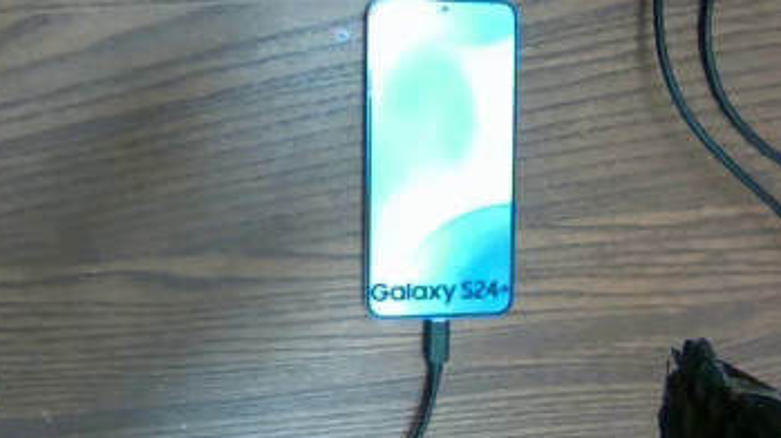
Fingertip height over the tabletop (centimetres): 26.3
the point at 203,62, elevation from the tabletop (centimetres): 0.0
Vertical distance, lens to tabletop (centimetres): 35.6
